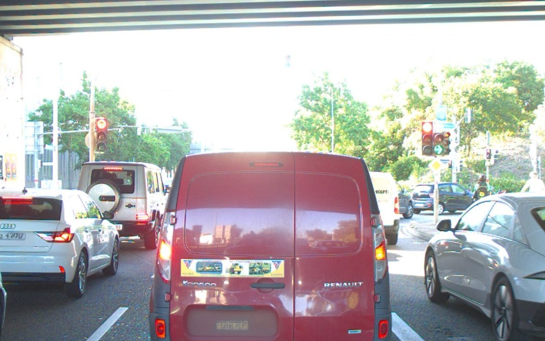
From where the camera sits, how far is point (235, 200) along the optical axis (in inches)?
200

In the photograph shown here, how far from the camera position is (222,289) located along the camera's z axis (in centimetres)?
498

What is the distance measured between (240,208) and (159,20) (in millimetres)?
14125

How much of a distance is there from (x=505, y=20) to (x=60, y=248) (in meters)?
12.8

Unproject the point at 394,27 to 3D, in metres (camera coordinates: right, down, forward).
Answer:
(3.04, -3.41, 18.78)

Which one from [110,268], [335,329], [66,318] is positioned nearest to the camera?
[335,329]

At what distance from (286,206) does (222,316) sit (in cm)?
82

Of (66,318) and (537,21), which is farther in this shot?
(537,21)

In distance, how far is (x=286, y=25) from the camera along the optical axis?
18.9 metres

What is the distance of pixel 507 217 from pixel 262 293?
13.2ft

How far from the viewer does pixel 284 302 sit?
5.05 meters

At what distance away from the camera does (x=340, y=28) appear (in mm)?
18958

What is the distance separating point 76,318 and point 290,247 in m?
4.48

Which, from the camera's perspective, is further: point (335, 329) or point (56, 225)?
point (56, 225)

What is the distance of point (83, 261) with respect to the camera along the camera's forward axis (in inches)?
399

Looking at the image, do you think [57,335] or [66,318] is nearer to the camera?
[57,335]

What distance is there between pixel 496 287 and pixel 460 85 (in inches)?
2563

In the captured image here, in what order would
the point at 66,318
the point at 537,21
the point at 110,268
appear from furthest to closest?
the point at 537,21 → the point at 110,268 → the point at 66,318

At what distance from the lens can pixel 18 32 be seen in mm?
19844

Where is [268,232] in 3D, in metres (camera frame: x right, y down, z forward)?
(-0.03, 0.40, 5.05)

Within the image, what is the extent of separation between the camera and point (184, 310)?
5.04m

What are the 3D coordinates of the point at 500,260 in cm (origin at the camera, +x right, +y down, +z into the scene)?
(235, 88, 769)

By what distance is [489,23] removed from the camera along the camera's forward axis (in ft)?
60.8
